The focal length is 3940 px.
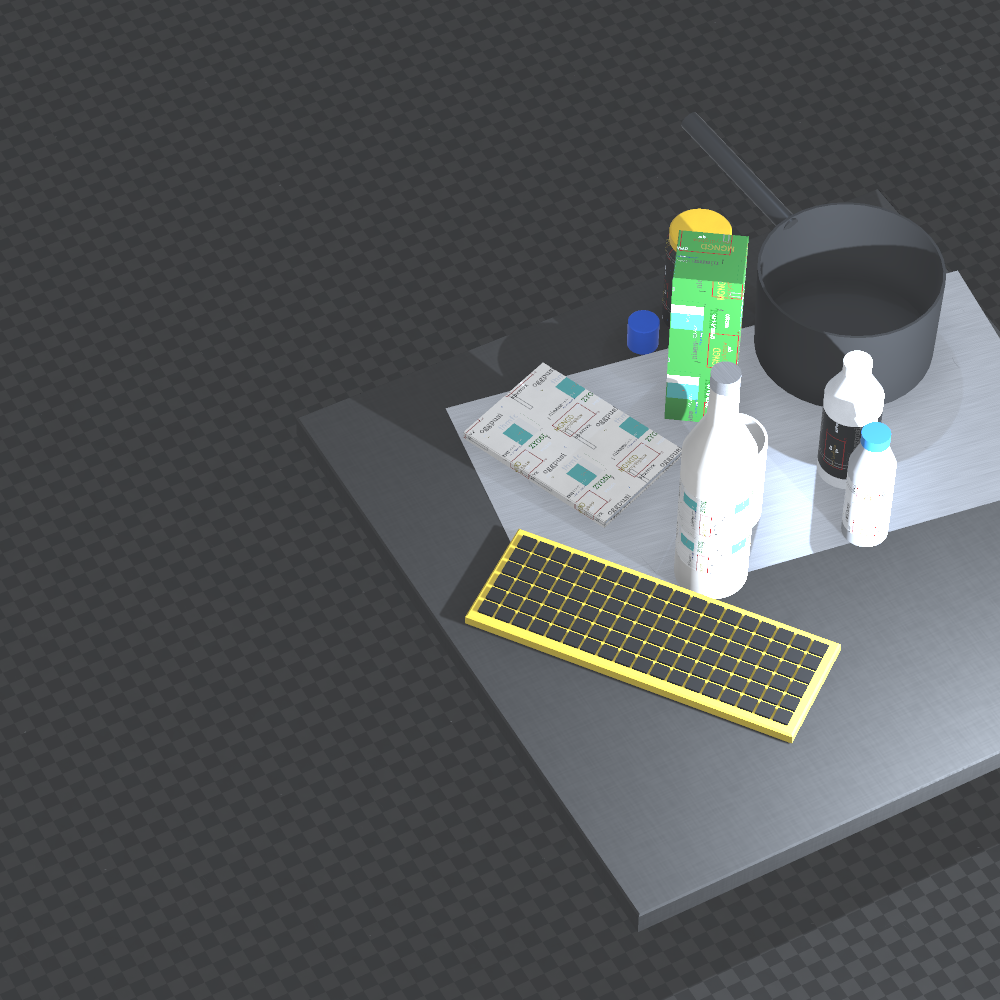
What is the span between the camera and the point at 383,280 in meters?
5.500

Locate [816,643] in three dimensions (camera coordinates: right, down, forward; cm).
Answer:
(31.9, 14.5, 396.6)

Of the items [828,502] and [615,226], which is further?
[615,226]

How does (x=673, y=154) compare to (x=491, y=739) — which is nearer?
(x=491, y=739)

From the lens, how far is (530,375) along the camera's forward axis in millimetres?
4211

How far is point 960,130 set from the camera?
570.6 cm

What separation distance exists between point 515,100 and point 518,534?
178.9 cm

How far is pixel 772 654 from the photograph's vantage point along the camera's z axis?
3958 mm

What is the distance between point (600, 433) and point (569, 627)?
26.9 centimetres

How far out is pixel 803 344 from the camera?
4.138 metres

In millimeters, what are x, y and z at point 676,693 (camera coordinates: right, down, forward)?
(176, 193, 3928)

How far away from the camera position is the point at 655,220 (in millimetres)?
5581

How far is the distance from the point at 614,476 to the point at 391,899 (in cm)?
90.3

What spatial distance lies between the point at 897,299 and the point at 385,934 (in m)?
1.059

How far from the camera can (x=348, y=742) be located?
16.315 feet

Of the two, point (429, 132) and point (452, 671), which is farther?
point (429, 132)

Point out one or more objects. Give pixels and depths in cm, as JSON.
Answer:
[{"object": "book", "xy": [573, 444], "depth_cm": 414.7}]

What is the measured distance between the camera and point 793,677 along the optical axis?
3.941 meters
